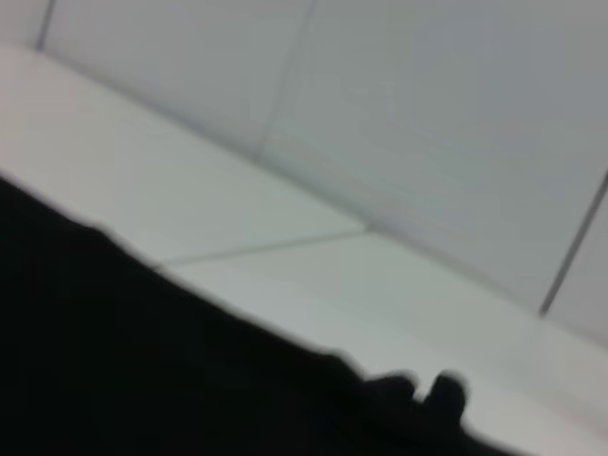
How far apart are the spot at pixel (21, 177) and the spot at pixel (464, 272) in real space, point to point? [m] Around 0.476 metres.
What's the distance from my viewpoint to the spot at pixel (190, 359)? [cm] Somewhere near 51.1 centimetres.
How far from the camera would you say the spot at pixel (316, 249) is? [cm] It's roughly 82.8 centimetres from the lens.
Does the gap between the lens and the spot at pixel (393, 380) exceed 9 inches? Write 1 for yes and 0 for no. 1
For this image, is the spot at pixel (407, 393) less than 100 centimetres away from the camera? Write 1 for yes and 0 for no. 1
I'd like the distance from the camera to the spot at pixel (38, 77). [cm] 106.1 centimetres, roughly.
